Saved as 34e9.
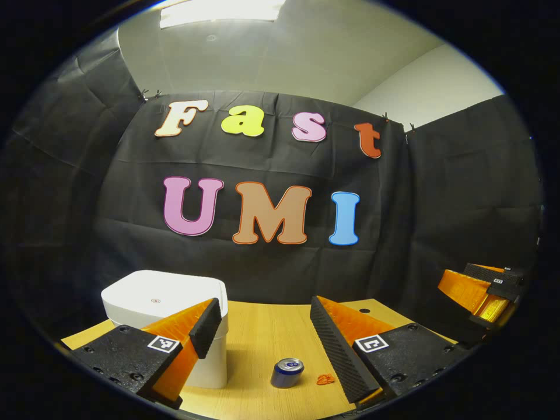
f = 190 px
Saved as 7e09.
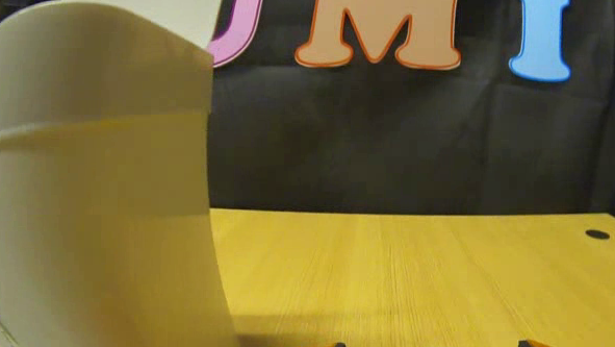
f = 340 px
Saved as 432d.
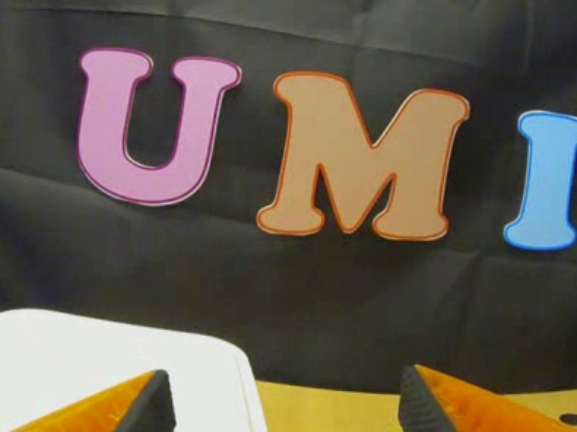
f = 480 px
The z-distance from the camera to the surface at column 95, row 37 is 73 centimetres.
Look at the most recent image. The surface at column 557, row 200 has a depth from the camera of 72 centimetres.
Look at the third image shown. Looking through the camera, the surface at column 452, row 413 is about 12 centimetres away.
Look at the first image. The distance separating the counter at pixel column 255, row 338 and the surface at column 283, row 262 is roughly 41 centimetres.
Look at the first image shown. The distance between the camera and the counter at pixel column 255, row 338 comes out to 44 centimetres.
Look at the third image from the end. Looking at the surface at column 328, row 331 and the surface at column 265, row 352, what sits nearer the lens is the surface at column 328, row 331.
